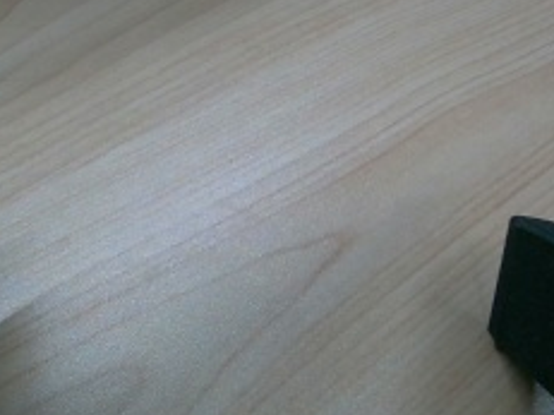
Point (82, 29) lies at roughly 90 mm from the camera.
Point (336, 73) lies at roughly 90 mm from the camera.
Point (229, 51) lies at roughly 91 mm from the camera.
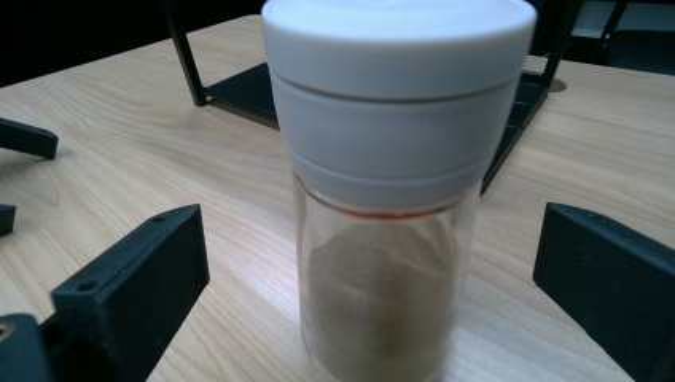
Point (516, 282) lies at roughly 165 mm from the camera.
Point (104, 187) lies at roughly 237 mm from the camera.
Point (483, 327) lies at roughly 150 mm from the camera.
